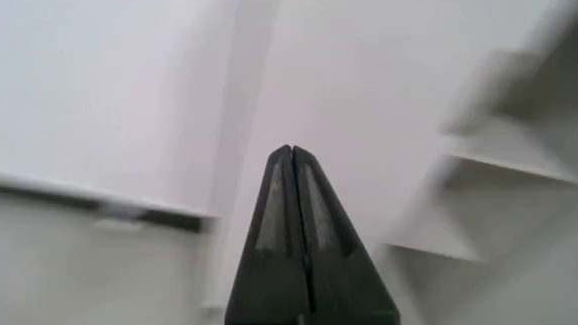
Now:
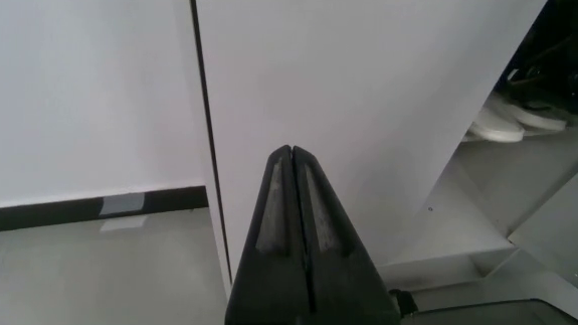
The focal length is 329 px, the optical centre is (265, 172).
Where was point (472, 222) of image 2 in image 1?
out of view
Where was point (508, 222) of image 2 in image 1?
out of view
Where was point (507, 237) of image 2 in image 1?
out of view
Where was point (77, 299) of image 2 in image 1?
out of view
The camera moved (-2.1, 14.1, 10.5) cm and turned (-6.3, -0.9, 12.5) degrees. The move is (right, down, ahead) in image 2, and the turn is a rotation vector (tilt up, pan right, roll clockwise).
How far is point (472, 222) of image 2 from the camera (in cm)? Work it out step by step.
Same point in image 1: out of view, so can't triangulate
Depth ~ 42.8 cm
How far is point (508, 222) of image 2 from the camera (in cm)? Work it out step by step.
Same point in image 1: out of view, so can't triangulate
Depth ~ 40.5 cm
